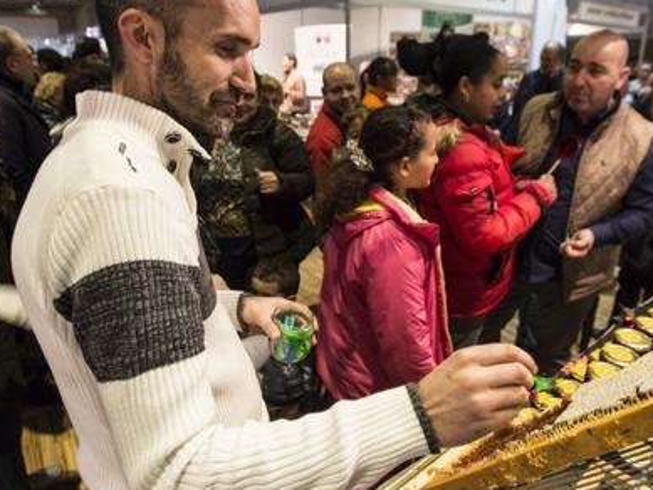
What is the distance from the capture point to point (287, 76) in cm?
557

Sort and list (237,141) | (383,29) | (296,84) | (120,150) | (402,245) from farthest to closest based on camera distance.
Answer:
(296,84), (383,29), (237,141), (402,245), (120,150)

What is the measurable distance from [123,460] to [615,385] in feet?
2.12

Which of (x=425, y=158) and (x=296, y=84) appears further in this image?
(x=296, y=84)

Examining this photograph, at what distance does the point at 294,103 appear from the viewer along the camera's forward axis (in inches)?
222

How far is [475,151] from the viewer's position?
5.78ft

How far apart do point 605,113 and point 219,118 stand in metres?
1.83

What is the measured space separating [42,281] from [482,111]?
67.7 inches

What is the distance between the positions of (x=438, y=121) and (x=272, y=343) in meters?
1.19

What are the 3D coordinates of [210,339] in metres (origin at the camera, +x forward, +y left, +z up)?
(0.81, 0.19, -0.15)

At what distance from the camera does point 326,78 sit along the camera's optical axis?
3.05 metres

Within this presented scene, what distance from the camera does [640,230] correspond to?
6.58 ft

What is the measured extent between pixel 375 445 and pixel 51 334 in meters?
0.48

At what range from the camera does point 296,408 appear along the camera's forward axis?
258 cm

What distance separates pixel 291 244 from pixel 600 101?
172cm

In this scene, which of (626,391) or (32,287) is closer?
(626,391)

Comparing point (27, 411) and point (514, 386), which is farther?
point (27, 411)

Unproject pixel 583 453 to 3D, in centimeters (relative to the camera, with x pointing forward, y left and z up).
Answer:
(51, -27, -22)

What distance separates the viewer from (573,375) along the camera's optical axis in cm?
132

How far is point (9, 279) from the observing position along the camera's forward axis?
169 cm

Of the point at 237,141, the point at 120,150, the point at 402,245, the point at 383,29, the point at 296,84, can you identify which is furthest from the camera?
the point at 296,84

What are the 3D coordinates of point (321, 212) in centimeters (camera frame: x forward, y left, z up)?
(165, 1, 12)

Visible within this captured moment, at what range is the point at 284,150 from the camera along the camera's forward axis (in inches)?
106
